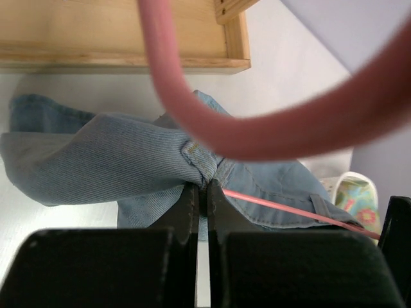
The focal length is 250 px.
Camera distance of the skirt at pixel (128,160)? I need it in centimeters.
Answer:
15.0
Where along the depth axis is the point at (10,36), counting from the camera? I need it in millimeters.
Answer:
306
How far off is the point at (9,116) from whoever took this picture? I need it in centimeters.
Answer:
31.1
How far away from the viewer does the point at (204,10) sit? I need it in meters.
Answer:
0.464
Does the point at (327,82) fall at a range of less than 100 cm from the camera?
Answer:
Yes.
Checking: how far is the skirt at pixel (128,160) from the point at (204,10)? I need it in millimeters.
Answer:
418
